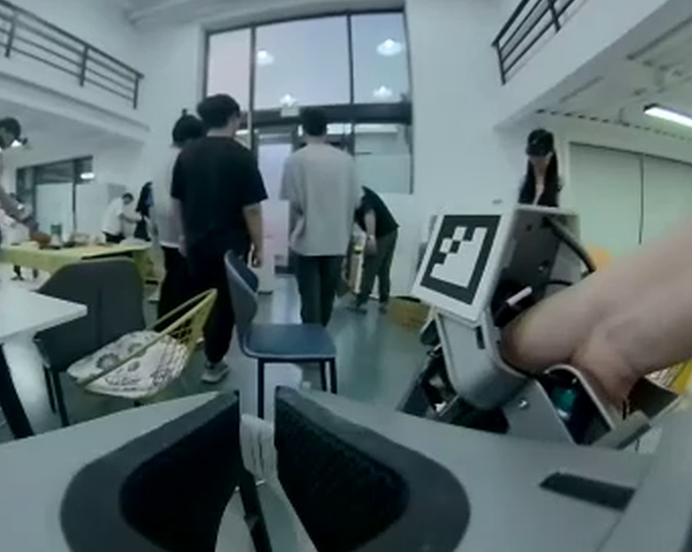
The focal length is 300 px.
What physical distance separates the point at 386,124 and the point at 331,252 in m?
3.428

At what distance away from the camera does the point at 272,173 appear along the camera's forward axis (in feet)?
15.034

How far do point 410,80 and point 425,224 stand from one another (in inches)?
86.14

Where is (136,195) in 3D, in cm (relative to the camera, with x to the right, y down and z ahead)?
(-353.6, -135.9, 431.7)

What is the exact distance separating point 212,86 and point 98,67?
75.61 inches

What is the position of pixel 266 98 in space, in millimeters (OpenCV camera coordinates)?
(-1138, -2844, 4299)

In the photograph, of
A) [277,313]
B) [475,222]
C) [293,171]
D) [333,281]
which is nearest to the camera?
[475,222]

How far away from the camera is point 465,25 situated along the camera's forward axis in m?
3.826

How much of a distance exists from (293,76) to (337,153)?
349.2 centimetres

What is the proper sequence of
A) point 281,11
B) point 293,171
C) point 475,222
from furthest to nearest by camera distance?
point 281,11, point 293,171, point 475,222

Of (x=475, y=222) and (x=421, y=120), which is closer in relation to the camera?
(x=475, y=222)

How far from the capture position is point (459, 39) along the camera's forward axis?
388.8 cm

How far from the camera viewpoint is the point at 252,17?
385.0cm

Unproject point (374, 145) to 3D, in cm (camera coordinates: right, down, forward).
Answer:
(49.5, -195.9, 451.5)

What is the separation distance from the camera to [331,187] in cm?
176.9

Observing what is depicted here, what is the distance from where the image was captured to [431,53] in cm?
395.4

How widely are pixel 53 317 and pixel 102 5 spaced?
5.780 meters

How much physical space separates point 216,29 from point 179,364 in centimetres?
569.7

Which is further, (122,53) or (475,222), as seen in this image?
(122,53)

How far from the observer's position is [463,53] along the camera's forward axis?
3.940 metres

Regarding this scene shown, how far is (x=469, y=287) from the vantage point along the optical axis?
177 mm

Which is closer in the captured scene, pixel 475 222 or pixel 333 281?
pixel 475 222

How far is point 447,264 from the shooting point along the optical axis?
0.657ft
